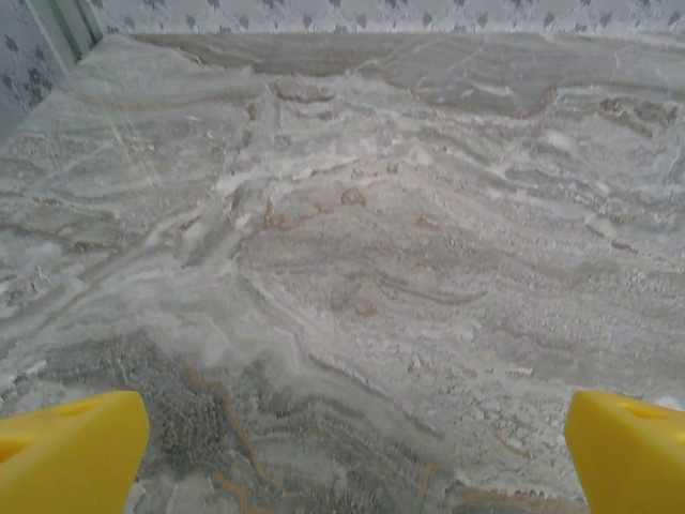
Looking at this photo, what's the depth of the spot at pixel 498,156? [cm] About 26cm from the camera.
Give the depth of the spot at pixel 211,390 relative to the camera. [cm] Approximately 16cm.
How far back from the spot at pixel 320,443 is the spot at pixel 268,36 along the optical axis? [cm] Looks like 23cm.
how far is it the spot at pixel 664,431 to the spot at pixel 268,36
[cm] About 40cm, straight-line.
